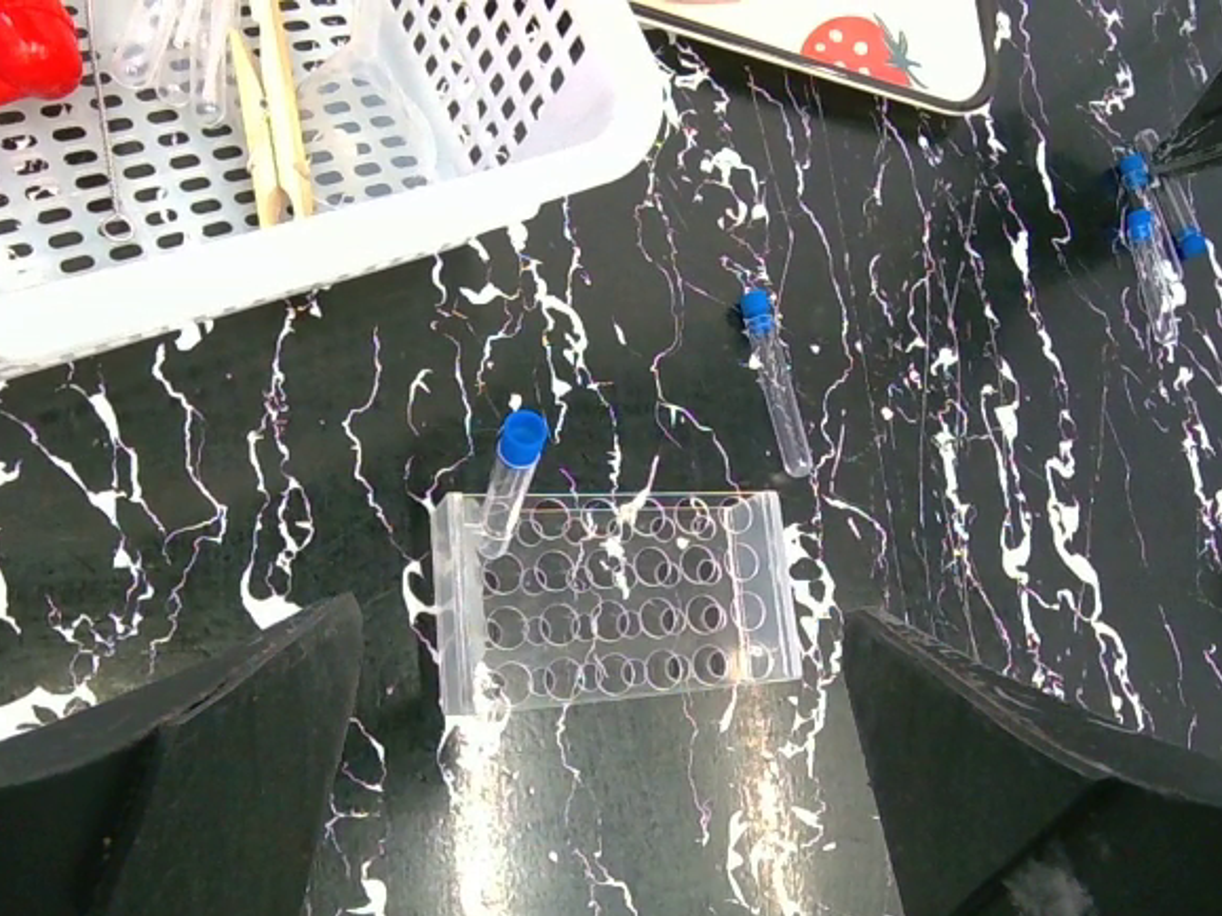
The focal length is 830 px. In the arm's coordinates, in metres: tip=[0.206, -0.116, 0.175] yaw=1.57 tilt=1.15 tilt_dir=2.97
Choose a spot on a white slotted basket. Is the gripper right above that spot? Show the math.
White slotted basket: at (537, 93)
Where the gripper would land: (446, 670)
Offset right in the image ~ 0.009 m
Offset up in the image ~ 0.200 m
Image right, in the arm's axes = (cos(yaw), sin(yaw)) = (cos(1.57), sin(1.57)) = (0.001, 1.000)
Image up, in the arm's axes = (-sin(yaw), cos(yaw)) = (-1.000, 0.001)
Move = offset right * image right + offset up * image up = 0.009 * (0.001, 1.000) + 0.200 * (-1.000, 0.001) = (-0.200, 0.009) m
New position = tip + move = (0.206, -0.116) + (-0.200, 0.009) = (0.006, -0.107) m
Length of the move = sqrt((-0.200)**2 + 0.009**2) = 0.200 m
Lined up (within 0.02 m)? 0.200 >= 0.02, so no
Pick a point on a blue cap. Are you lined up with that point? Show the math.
Blue cap: at (522, 442)
Where the gripper would land: (446, 670)
Offset right in the image ~ 0.003 m
Offset up in the image ~ 0.060 m
Image right, in the arm's axes = (cos(yaw), sin(yaw)) = (cos(1.57), sin(1.57)) = (0.001, 1.000)
Image up, in the arm's axes = (-sin(yaw), cos(yaw)) = (-1.000, 0.001)
Move = offset right * image right + offset up * image up = 0.003 * (0.001, 1.000) + 0.060 * (-1.000, 0.001) = (-0.060, 0.003) m
New position = tip + move = (0.206, -0.116) + (-0.060, 0.003) = (0.146, -0.113) m
Length of the move = sqrt((-0.060)**2 + 0.003**2) = 0.060 m
Lined up (within 0.02 m)? 0.060 >= 0.02, so no
